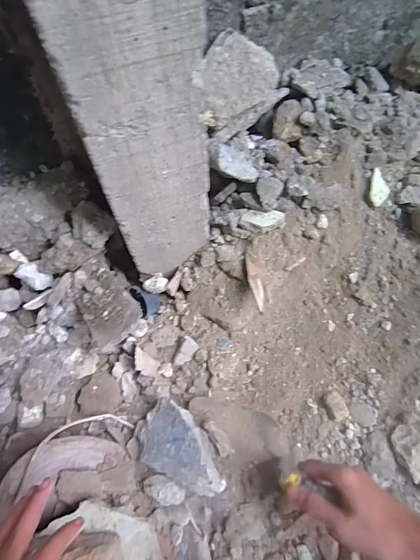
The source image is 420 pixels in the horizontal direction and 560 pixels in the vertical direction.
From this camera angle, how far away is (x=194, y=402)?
1.723 ft

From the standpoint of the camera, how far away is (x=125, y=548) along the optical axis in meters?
0.43

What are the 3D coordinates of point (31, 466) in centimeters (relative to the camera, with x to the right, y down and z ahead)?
(-19.7, 20.3, 41.8)

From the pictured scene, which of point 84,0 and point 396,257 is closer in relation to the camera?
point 84,0

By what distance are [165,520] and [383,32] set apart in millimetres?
764

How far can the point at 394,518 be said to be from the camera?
356 millimetres

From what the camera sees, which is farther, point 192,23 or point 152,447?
point 152,447

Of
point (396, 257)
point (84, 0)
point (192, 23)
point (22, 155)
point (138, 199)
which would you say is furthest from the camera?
point (396, 257)

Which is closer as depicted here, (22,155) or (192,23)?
(192,23)

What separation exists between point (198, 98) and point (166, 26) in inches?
2.96

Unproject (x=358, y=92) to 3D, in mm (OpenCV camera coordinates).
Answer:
(223, -283, 523)

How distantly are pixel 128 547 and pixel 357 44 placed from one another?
0.74 meters

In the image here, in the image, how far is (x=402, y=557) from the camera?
34.0 cm

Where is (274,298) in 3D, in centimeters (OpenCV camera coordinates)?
(10.3, 2.8, 58.7)

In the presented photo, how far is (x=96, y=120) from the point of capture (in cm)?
30.9

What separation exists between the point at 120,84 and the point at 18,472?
15.97 inches

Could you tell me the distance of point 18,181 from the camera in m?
0.51

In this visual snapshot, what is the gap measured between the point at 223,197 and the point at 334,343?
0.951ft

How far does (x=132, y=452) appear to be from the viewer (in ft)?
1.72

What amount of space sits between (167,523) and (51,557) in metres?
0.21

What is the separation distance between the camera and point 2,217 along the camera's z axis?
1.638ft

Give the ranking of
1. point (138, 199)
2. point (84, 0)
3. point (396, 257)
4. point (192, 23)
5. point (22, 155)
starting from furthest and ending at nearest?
1. point (396, 257)
2. point (22, 155)
3. point (138, 199)
4. point (192, 23)
5. point (84, 0)

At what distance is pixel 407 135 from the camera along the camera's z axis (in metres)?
0.51
